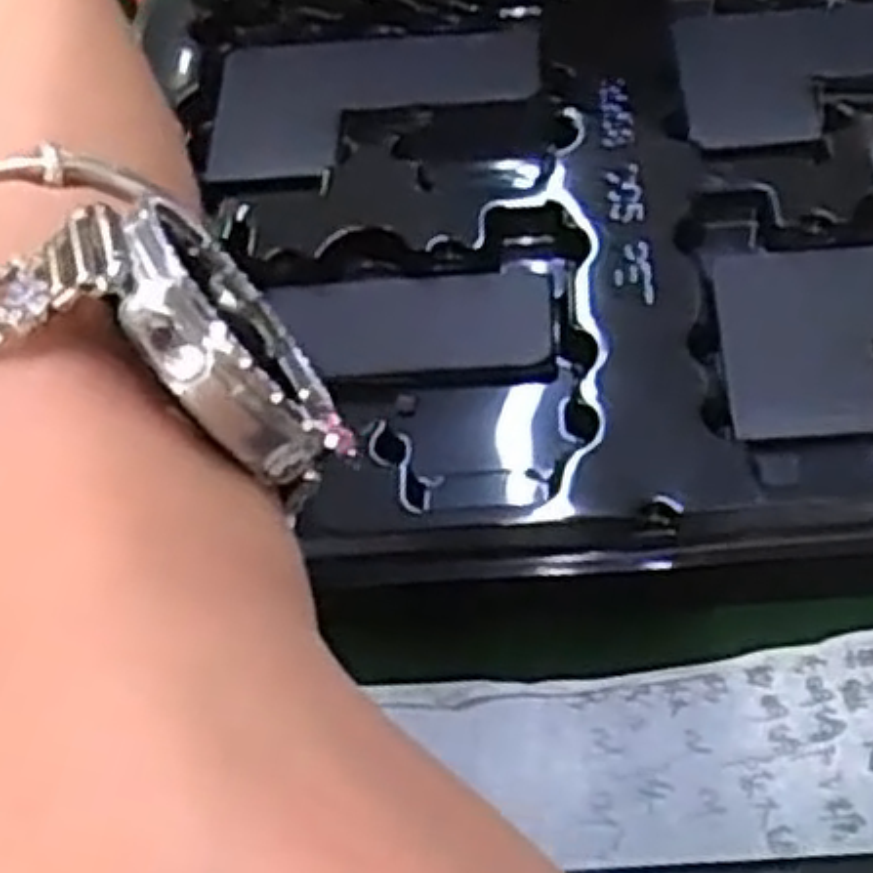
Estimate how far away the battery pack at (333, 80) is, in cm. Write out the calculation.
Endpoints: (214, 114), (538, 90)
Physical size ~ 9.6 cm
Apparent size = sqrt((538 - 214)**2 + (114 - 90)**2) = 325 px
Focal length ~ 1300 px
Depth = focal length * physical size / apparent size = 1300 * 9.6 / 325 = 38.4 cm
